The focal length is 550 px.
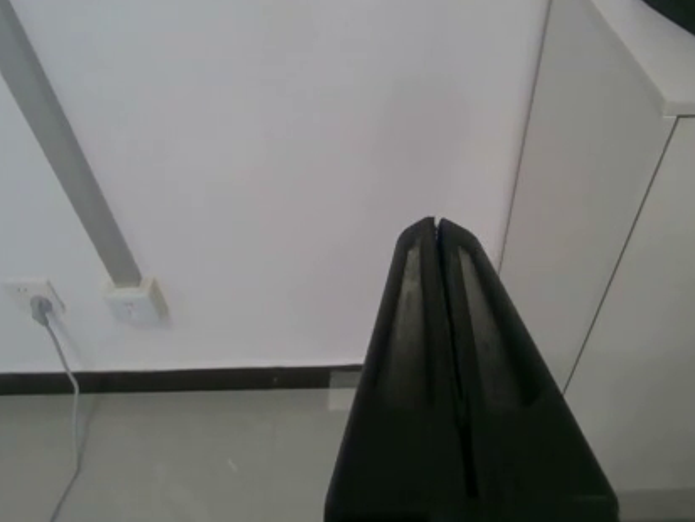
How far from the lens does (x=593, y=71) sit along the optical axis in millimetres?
492

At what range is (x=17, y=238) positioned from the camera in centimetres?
90.0

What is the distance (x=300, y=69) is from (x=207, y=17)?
0.117 meters

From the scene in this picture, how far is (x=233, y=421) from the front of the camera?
1148mm

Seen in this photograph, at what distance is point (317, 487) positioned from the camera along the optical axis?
105.3cm

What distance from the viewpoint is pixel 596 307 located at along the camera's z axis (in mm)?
515

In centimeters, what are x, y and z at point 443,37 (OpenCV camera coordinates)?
(11.4, -26.4, 64.7)

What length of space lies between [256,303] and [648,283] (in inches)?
26.78

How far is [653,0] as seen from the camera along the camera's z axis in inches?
18.52

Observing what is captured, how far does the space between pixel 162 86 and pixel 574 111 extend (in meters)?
0.491

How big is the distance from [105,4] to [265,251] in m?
0.404

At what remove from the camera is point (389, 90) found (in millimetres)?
697

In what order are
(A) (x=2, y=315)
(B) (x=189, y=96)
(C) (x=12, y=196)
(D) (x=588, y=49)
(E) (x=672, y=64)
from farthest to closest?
(A) (x=2, y=315)
(C) (x=12, y=196)
(B) (x=189, y=96)
(D) (x=588, y=49)
(E) (x=672, y=64)

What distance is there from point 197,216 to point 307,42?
32.5 centimetres

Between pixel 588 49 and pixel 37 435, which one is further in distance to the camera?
pixel 37 435

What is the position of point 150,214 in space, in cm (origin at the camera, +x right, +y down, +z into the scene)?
(-29.3, -6.9, 85.5)

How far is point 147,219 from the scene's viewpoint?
34.00 inches

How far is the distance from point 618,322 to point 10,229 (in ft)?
2.843

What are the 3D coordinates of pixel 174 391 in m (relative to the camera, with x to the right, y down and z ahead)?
(-0.359, 0.272, 1.189)

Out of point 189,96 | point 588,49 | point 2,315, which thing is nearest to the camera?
point 588,49

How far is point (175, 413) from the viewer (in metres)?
1.168

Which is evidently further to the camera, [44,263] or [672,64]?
[44,263]
